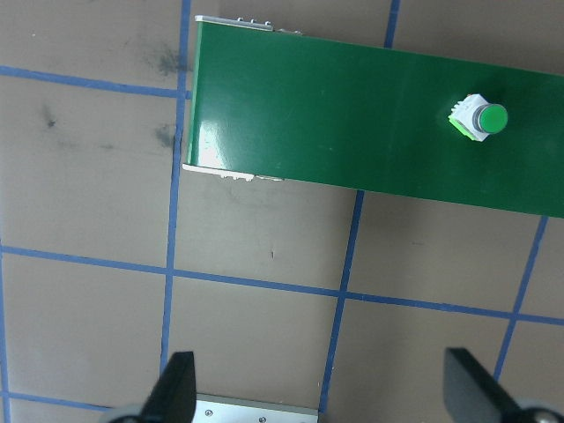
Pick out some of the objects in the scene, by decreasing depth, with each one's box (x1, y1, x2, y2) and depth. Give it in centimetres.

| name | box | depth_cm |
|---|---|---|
| green shelf board | [186, 22, 564, 217] | 43.5 |
| white bottle with green cap | [449, 94, 508, 142] | 38.3 |

